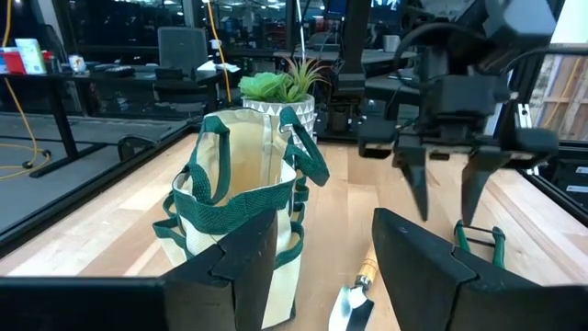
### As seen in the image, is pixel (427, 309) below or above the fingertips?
below

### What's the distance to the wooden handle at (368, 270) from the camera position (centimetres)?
32.9

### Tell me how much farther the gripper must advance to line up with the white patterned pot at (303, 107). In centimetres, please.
43.0

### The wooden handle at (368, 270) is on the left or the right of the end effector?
right

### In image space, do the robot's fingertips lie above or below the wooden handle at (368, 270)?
above

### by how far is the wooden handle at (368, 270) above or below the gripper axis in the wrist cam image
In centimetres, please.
16.4 down

